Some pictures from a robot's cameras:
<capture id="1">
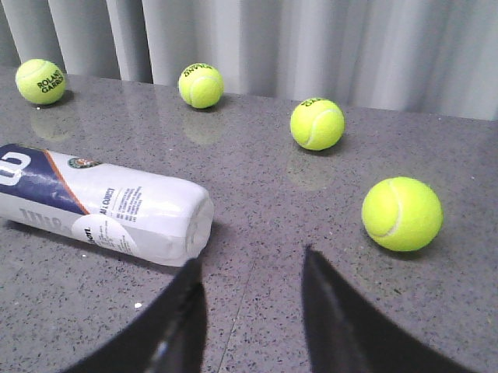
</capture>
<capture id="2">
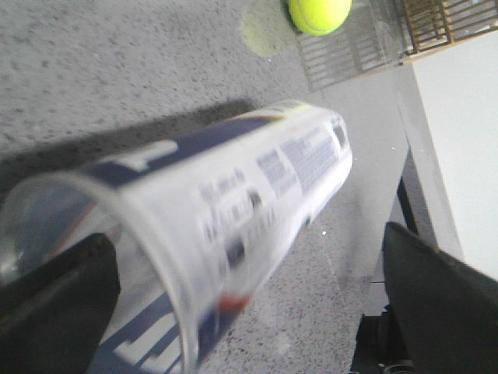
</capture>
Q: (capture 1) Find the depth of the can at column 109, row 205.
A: Approximately 29.3 cm.
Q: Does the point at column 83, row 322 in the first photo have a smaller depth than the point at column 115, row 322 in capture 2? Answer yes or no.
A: No.
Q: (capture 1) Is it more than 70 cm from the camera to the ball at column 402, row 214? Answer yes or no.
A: No.
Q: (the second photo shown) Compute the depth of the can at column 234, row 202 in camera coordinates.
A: Approximately 13.1 cm.
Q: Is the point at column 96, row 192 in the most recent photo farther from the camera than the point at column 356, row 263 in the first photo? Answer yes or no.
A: No.
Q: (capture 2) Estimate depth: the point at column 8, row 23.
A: Approximately 14.1 cm.
